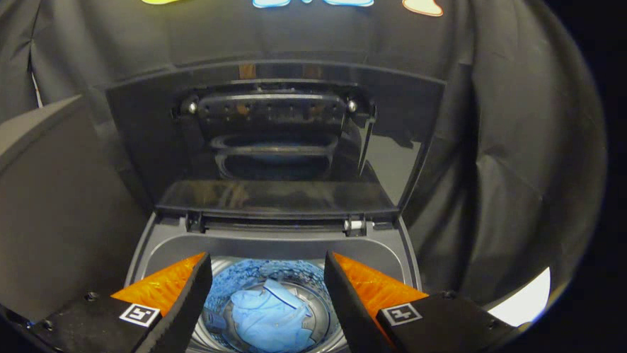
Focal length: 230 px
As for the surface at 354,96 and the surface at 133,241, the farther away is the surface at 133,241.
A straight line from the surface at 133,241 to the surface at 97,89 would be 693 millimeters long.
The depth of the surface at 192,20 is 464 millimeters.
